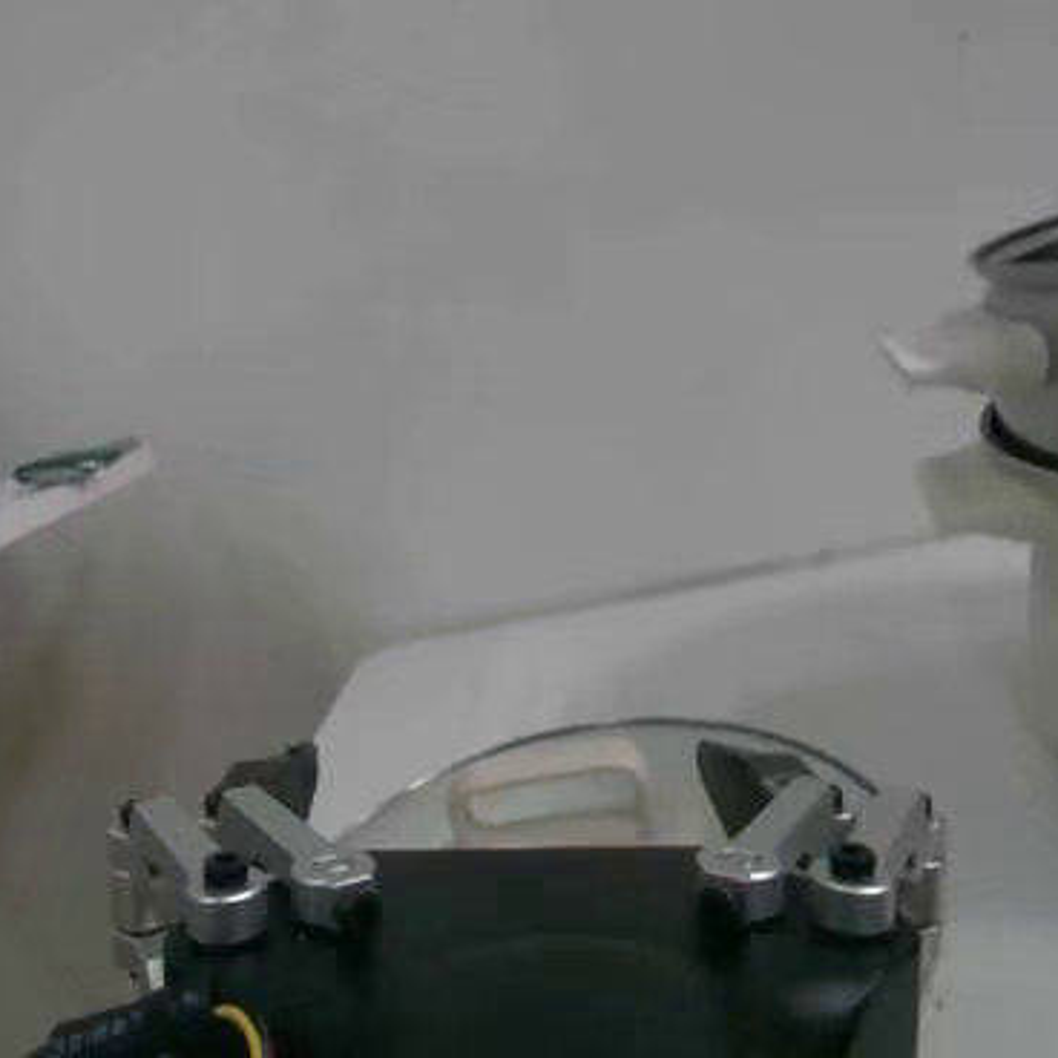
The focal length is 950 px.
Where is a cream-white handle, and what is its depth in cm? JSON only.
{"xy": [978, 501], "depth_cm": 37.7}
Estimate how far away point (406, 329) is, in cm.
71.7
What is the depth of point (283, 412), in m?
0.757
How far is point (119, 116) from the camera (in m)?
0.719
